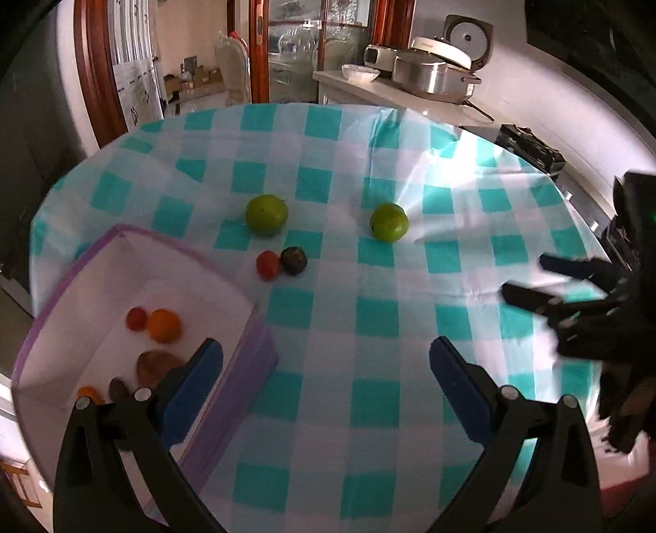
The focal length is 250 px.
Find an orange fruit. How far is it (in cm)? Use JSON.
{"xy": [164, 325], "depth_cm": 25.0}
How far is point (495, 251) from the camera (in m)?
0.324
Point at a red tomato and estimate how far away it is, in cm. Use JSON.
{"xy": [267, 265], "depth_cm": 32.6}
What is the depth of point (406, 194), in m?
0.410
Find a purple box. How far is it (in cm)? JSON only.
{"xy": [246, 369], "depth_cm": 19.0}
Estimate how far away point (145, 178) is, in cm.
29.2
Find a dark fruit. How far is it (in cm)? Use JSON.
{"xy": [294, 259], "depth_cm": 33.7}
